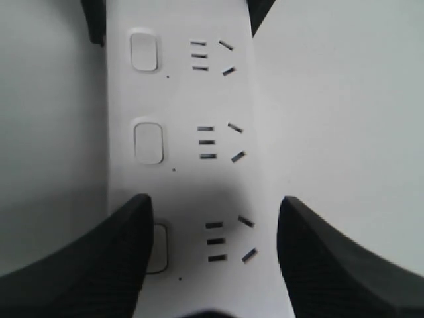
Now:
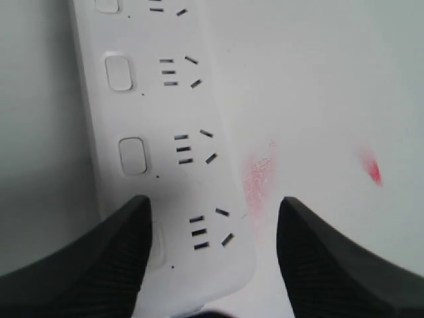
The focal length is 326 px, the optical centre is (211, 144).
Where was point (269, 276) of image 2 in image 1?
out of view
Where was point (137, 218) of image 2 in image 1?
on the gripper
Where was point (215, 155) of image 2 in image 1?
moved
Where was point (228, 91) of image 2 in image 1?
hidden
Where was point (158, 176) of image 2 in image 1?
moved
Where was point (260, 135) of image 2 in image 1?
hidden
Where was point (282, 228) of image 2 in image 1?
on the gripper
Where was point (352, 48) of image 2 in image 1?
out of view
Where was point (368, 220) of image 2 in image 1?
out of view
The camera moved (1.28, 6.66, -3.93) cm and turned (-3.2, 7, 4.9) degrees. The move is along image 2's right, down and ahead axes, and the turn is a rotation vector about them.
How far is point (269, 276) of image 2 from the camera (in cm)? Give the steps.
Match in image 1: out of view, so can't triangulate
Depth by eye ≈ 20.9 cm
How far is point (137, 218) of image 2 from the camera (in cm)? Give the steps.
Match in image 1: it moves with the camera, so can't triangulate
Depth by eye ≈ 9.9 cm
